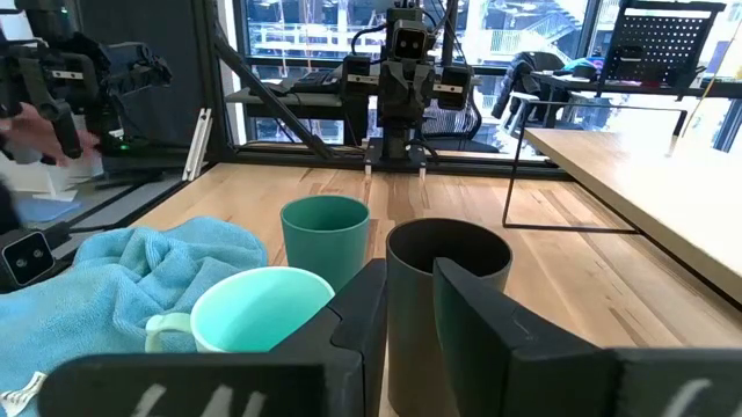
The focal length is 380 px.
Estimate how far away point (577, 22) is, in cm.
330.5
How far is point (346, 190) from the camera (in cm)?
66.7
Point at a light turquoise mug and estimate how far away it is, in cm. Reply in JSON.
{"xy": [256, 307], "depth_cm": 27.1}
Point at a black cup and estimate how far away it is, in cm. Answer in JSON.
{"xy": [426, 239], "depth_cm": 26.6}
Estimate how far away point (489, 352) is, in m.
0.066
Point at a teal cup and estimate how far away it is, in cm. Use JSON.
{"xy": [322, 219], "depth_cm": 37.7}
